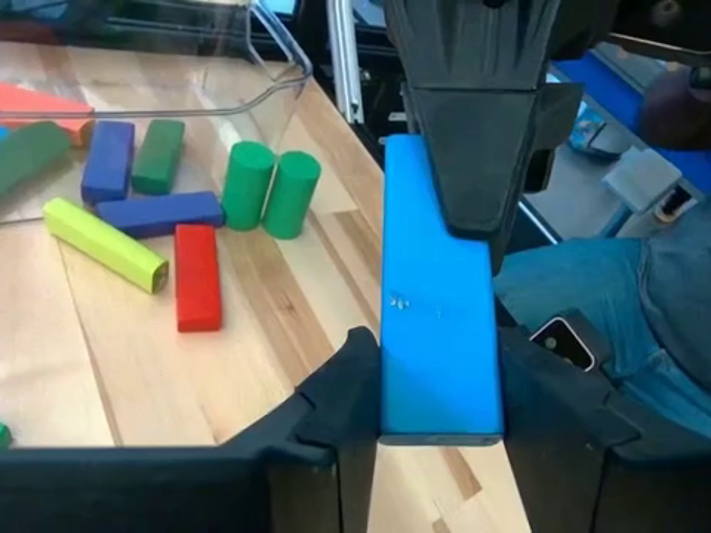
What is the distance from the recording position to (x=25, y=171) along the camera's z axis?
1.033ft

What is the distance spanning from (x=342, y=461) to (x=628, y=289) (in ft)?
2.722

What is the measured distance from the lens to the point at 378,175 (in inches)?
18.09

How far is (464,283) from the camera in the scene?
4.06 inches

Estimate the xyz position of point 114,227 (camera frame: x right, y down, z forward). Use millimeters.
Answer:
(-148, -24, 307)

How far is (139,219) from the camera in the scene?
316 millimetres

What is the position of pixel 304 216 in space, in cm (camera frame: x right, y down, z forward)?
(-3.7, -3.7, 35.9)

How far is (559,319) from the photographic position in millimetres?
331

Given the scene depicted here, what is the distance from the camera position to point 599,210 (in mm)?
2201

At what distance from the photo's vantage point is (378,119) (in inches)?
25.71

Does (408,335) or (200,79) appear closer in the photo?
(408,335)

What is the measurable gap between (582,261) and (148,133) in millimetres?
694

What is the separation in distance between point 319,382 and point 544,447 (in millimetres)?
37

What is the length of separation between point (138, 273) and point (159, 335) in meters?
0.039

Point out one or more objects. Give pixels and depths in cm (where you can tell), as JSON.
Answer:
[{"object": "long blue bar", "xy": [439, 296], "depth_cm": 10.2}, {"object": "red bar", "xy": [197, 277], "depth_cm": 30.2}, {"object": "yellow-green bar", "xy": [105, 243], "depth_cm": 28.5}, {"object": "clear bin", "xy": [259, 59]}, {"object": "dark blue bar", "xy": [154, 215], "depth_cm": 32.1}]

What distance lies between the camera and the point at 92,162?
326 millimetres

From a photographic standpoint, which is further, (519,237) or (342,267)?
(519,237)

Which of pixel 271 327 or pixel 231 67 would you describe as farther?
pixel 231 67
